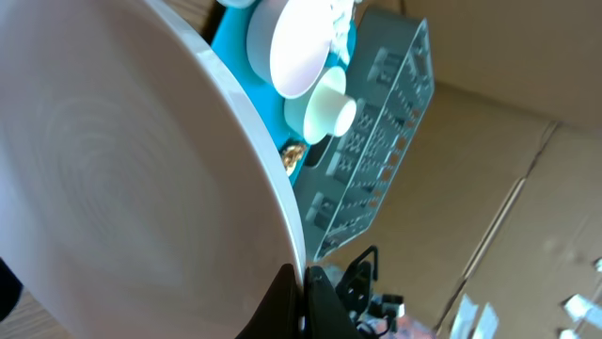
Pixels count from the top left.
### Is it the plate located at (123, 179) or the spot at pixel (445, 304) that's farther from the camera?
the spot at pixel (445, 304)

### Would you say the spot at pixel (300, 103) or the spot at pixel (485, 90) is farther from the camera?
the spot at pixel (485, 90)

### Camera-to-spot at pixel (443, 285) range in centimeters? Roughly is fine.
106 centimetres

